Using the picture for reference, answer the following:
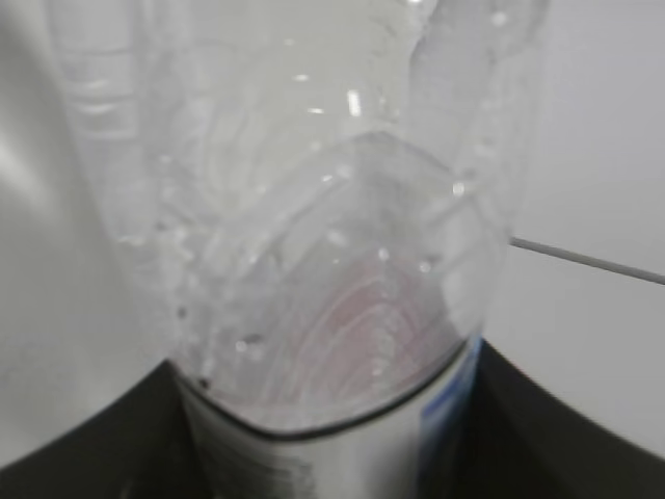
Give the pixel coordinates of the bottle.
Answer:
(312, 239)

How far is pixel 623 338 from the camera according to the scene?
0.326 m

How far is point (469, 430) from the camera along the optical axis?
0.284 ft

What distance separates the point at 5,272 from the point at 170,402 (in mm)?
121

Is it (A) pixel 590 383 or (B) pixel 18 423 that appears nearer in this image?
(B) pixel 18 423

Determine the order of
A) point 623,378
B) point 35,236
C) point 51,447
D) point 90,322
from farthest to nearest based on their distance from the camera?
point 623,378 → point 90,322 → point 35,236 → point 51,447

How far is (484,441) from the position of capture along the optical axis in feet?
0.256

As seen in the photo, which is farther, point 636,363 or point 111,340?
point 636,363

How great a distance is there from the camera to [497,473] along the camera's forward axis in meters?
0.073

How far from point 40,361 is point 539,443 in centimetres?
18.0

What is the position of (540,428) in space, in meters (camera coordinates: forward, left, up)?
(0.071, -0.028, -0.027)

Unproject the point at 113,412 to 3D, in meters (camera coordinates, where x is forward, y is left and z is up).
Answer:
(0.077, 0.033, -0.027)

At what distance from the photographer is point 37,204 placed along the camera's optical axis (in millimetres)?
174

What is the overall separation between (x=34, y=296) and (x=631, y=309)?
0.334 metres

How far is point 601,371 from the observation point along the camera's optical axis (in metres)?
0.322

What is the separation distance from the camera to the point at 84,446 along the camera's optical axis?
0.224 feet

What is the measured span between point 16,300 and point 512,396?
16.3 centimetres

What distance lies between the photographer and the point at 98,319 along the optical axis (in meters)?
0.207
